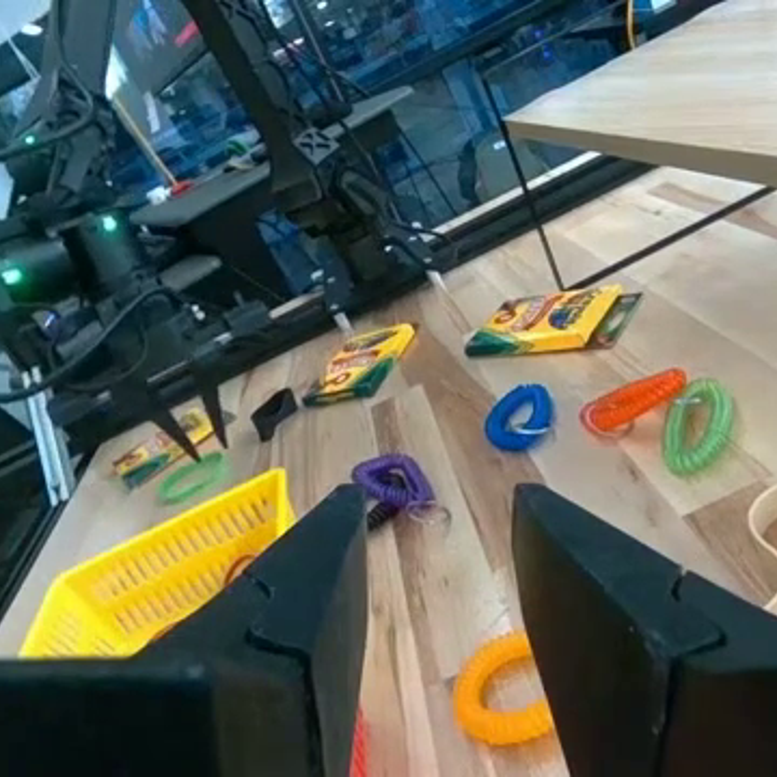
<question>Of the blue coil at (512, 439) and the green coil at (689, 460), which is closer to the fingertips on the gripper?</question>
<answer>green coil</answer>
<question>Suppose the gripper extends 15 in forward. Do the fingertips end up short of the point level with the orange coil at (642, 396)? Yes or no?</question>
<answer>no</answer>
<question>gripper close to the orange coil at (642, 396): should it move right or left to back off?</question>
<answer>left</answer>
